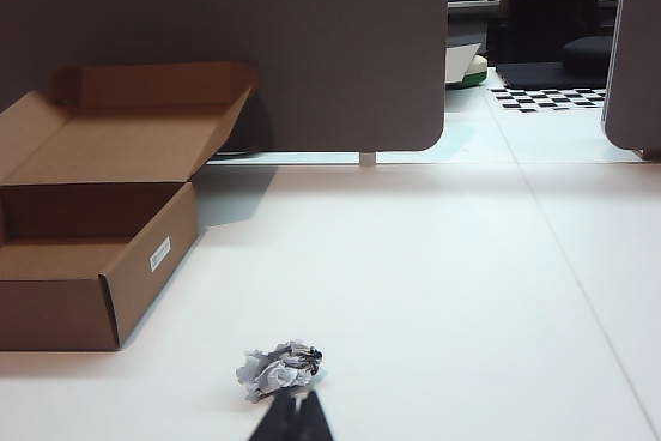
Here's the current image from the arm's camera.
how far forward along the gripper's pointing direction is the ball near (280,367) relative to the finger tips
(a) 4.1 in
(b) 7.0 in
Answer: (b)
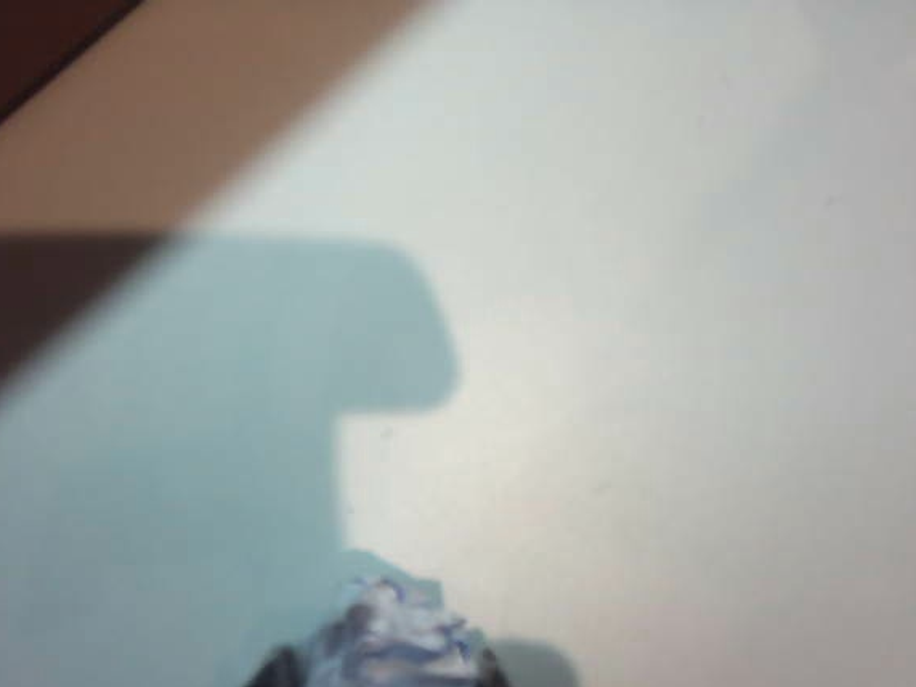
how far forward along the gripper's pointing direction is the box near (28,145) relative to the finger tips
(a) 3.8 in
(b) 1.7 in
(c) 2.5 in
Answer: (b)
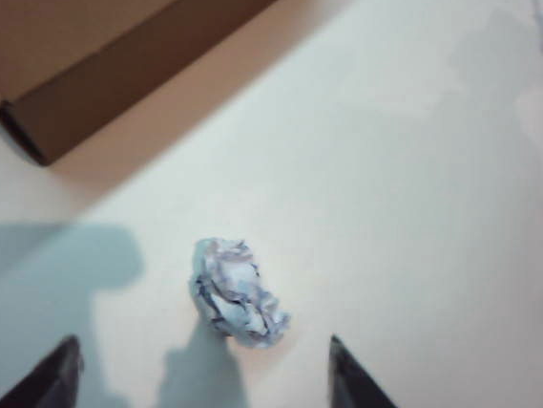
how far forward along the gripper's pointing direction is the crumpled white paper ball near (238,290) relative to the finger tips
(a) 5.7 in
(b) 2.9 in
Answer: (b)
